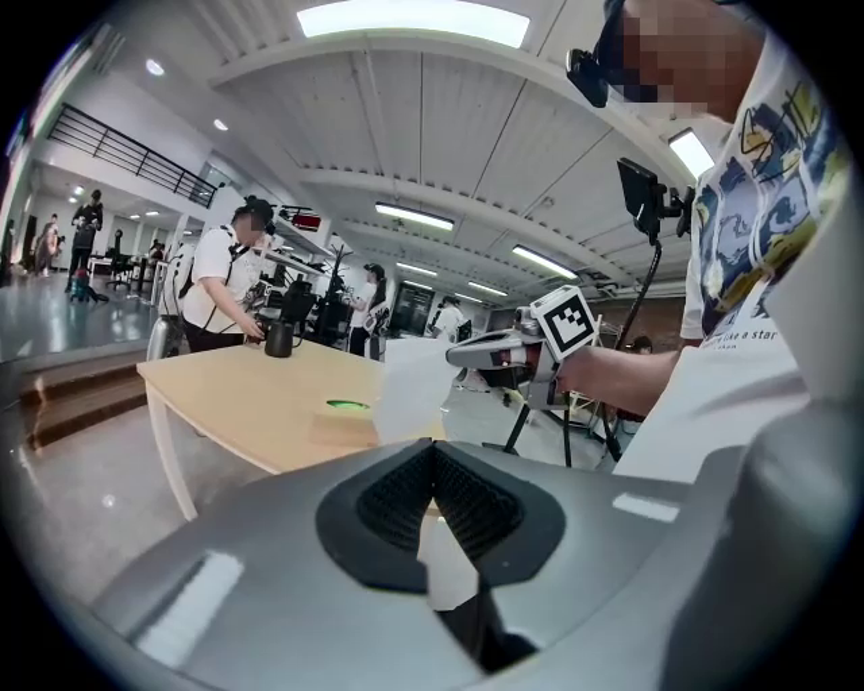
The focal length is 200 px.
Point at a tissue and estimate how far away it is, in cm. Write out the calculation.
Pixel: (412, 393)
Edge pixels: (382, 385), (446, 399)
Apparent span = √((446 - 382)² + (399 - 385)²) = 66 px
True span ≈ 9.5 cm
Depth = focal length · true span / apparent span = 200 · 9.5 / 66 = 28.8 cm
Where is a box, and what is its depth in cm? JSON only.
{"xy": [344, 428], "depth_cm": 42.5}
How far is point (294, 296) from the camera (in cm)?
195.9
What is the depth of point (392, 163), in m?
1.989
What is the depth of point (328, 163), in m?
2.066
